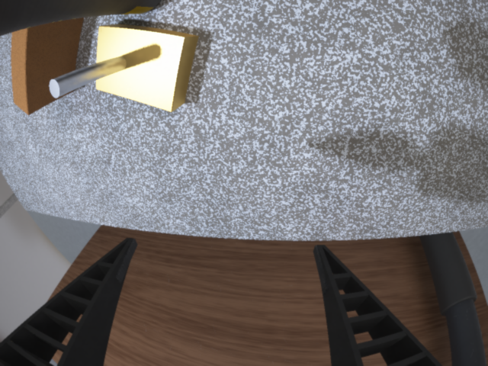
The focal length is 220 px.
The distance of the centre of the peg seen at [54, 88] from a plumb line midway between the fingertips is 127 mm.
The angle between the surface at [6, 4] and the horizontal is 90 deg.
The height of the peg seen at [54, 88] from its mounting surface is 64 mm.
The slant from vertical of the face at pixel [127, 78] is 90 deg.
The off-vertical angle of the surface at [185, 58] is 0 deg.
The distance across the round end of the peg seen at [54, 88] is 12 mm.
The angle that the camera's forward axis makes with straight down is 39 deg.
